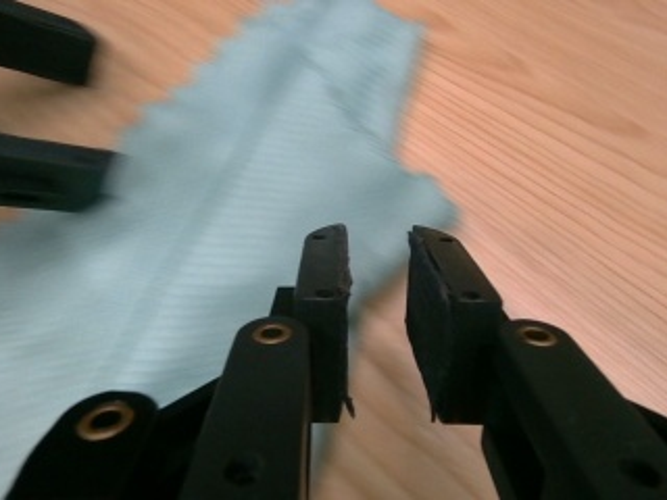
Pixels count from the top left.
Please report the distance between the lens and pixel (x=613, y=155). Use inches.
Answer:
6.0 in
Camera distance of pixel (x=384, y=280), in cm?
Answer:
13.0 cm
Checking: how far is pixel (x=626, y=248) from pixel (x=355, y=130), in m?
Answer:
0.096 m
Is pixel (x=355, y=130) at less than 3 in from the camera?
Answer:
no
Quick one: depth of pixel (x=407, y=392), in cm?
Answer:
12.2 cm
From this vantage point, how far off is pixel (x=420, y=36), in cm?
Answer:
18.1 cm
